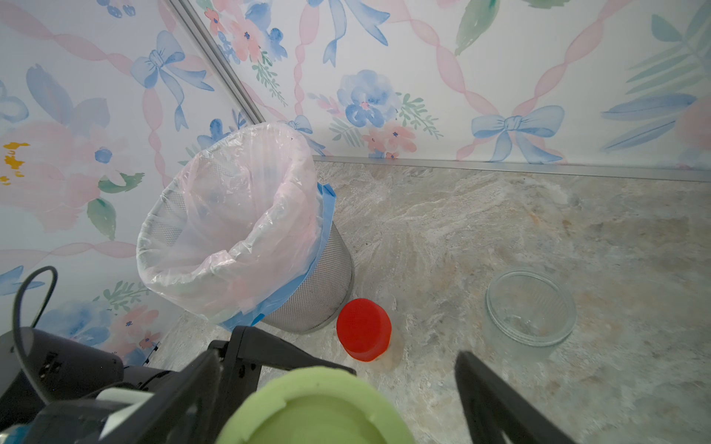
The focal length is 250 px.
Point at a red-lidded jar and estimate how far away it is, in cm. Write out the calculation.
Location: (364, 328)
Endpoints: (345, 350), (392, 323)
Apparent size = √((392 − 345)² + (350 − 323)²) = 54 px
Actual size ≈ 6.9 cm
Depth = focal length × actual size ÷ apparent size = 250 × 6.9 ÷ 54 = 31.9 cm
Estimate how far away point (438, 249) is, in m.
0.479
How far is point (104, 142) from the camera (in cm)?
53.8
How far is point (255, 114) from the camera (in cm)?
81.0
